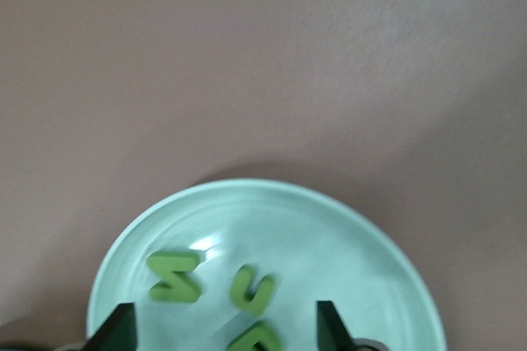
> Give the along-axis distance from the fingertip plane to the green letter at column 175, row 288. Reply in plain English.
Roughly 45 millimeters ahead of the tips.
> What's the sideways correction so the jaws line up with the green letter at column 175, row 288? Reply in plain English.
I'd say 34 millimeters left.
